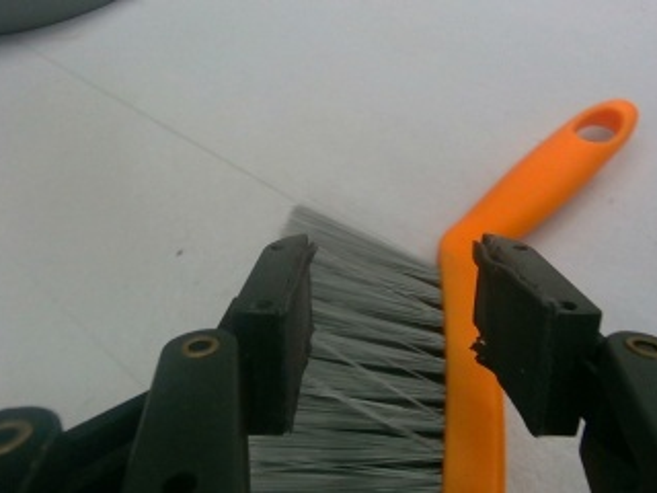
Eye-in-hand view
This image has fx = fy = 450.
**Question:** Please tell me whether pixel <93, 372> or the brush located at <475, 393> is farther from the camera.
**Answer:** Pixel <93, 372> is the more distant one.

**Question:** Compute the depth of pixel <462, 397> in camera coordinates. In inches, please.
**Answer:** I'd say 4.9 in.

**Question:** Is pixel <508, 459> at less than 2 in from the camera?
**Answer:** no

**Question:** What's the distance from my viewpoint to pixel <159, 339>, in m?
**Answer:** Approximately 0.170 m.

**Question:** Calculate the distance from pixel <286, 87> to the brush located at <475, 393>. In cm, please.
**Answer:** The distance is about 18.6 cm.

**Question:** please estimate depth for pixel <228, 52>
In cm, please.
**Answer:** Maybe 26.7 cm.

